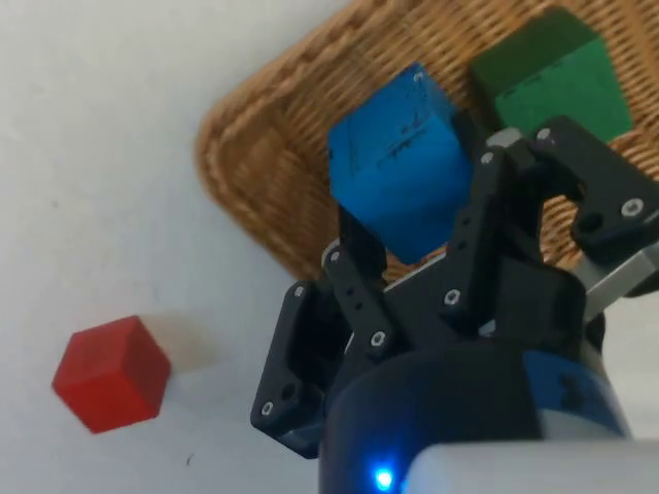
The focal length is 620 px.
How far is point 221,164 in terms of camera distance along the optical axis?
0.28 m

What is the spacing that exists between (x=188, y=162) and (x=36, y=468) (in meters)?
0.32

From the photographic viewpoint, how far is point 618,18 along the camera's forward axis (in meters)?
0.31

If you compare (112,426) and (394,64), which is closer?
(394,64)

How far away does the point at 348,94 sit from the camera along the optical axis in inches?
12.67

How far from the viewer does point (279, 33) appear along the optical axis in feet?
1.04

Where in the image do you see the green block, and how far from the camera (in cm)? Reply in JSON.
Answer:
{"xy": [552, 81], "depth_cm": 26.5}

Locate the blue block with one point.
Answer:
[404, 162]

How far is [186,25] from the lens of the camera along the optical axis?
1.032 feet

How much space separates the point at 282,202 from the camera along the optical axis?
0.32 m

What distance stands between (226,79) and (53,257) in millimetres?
163

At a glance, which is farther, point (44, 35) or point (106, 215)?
point (106, 215)

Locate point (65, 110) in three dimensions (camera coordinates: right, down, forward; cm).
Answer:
(-14.2, -7.9, 33.8)

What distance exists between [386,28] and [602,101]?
10.6cm

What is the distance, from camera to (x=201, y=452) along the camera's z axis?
0.51 meters

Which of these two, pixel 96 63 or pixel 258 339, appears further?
pixel 258 339

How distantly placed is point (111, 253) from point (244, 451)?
0.684 ft

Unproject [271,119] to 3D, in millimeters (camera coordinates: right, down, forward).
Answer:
(-31, -71, 323)

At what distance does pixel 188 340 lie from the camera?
0.44 meters
